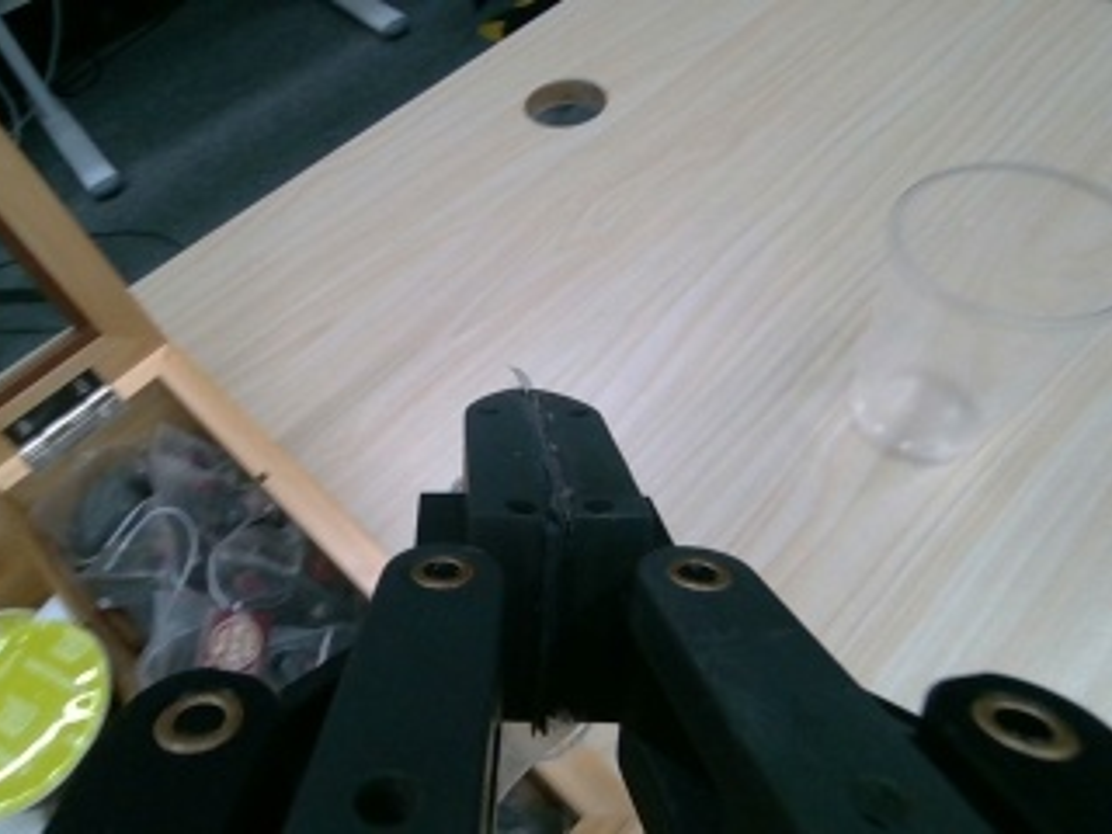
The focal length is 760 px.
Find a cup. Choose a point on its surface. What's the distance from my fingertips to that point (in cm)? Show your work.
Where the fingertips would meet: at (526, 467), depth ≈ 11.4 cm
Cup: at (1023, 258), depth ≈ 26.0 cm
Ahead = object depth - fingertip depth = 26.0 - 11.4 = 14.6 cm
Right of the fingertips ≈ 18.5 cm
Down from the fingertips ≈ -6.3 cm
Distance = √(ahead² + right² + down²) = √(14.6² + 18.5² + (-6.3)²) = 24.4 cm
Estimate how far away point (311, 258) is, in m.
0.419
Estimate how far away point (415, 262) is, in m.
0.403
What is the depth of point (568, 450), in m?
0.102
